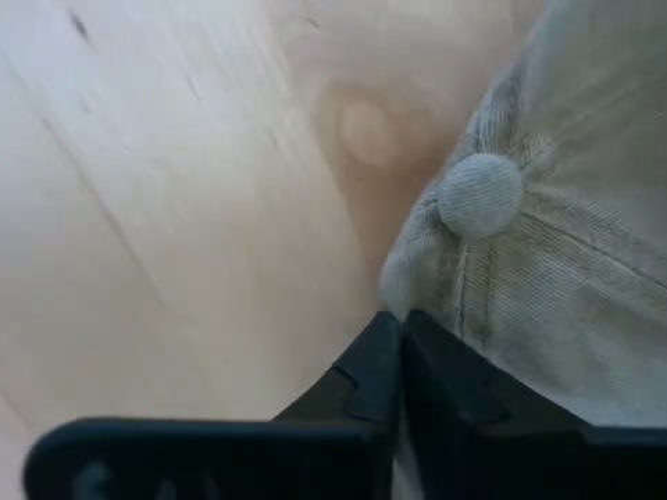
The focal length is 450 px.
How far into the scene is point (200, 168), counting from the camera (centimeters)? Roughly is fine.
9 cm.
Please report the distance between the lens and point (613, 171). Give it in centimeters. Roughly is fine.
9 cm.
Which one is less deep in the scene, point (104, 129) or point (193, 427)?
Point (193, 427).
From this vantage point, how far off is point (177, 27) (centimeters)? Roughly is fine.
8 cm.
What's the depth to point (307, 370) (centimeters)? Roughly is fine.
10 cm.
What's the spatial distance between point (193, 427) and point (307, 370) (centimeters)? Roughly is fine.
7 cm.
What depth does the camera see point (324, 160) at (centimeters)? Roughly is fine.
9 cm.
